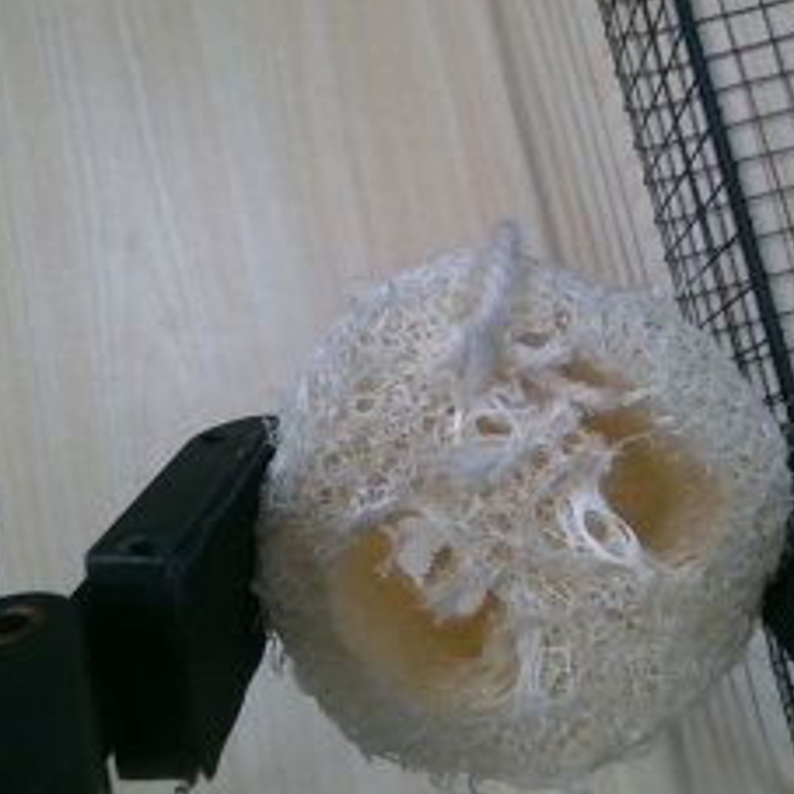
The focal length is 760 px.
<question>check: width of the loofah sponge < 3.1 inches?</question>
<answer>Yes</answer>
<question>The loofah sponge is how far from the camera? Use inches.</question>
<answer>2.9 inches</answer>
